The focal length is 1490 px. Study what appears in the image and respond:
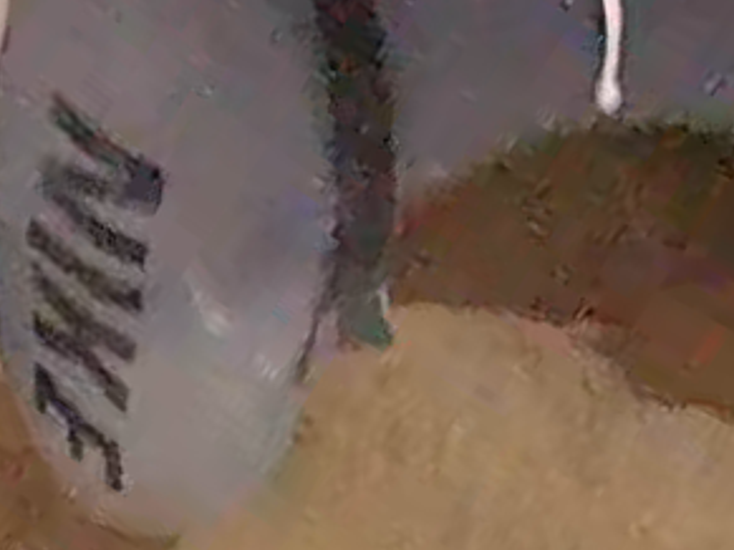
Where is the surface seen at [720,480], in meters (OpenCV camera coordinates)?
(0.182, 0.108, 0.818)

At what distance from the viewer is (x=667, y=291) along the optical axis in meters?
0.775

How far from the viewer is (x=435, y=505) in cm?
80.0

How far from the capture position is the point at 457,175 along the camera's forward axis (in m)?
0.649

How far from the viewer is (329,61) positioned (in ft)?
1.995

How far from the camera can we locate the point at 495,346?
823 mm

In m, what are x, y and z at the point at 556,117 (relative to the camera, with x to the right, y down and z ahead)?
(0.077, -0.065, 0.643)

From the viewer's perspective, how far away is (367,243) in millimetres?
659

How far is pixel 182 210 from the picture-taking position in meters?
0.614

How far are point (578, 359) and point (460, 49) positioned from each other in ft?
0.845

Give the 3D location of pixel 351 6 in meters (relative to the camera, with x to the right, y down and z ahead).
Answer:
(-0.007, -0.106, 0.602)

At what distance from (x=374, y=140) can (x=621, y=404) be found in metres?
0.268

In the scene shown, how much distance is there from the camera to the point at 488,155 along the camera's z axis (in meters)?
0.647

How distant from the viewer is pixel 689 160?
722mm

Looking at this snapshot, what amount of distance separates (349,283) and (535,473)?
0.646 feet
